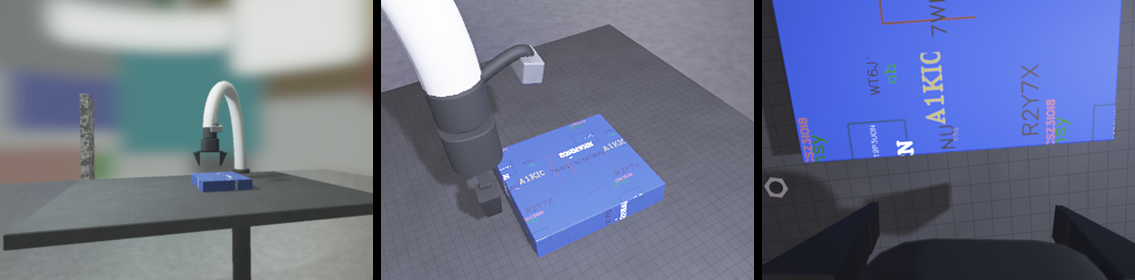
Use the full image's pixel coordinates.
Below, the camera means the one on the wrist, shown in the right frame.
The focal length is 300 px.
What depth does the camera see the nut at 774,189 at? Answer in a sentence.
That's 7.7 in.
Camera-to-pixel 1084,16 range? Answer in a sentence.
The camera is 5.8 in from pixel 1084,16.
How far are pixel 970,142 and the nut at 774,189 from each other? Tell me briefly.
roughly 5.2 in
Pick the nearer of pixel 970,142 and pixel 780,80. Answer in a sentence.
I'd say pixel 970,142.
